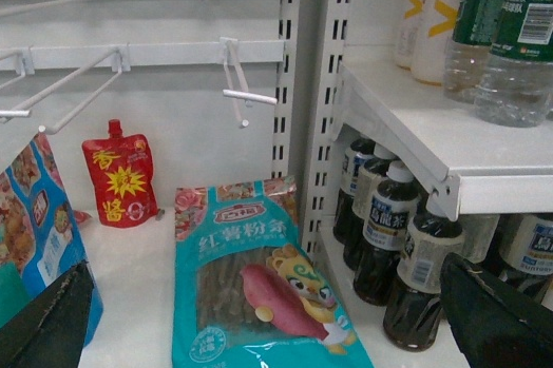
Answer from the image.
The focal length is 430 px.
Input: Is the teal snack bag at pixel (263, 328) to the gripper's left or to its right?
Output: right
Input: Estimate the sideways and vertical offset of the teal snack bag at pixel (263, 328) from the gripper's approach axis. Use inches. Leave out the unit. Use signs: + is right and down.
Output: (1.4, 11.1)
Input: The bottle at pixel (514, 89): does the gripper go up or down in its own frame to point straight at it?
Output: down
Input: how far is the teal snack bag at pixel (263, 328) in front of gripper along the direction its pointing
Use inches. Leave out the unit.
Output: 9.0
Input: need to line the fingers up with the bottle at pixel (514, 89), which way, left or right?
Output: right
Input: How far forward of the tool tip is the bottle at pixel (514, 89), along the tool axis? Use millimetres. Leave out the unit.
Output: 296
